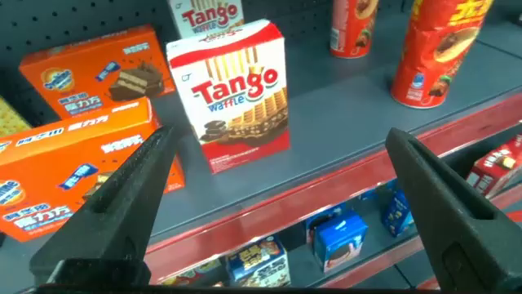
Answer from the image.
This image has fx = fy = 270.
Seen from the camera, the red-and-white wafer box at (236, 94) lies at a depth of 24.6 centimeters.
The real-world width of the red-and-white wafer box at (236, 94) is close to 9.9 centimeters.
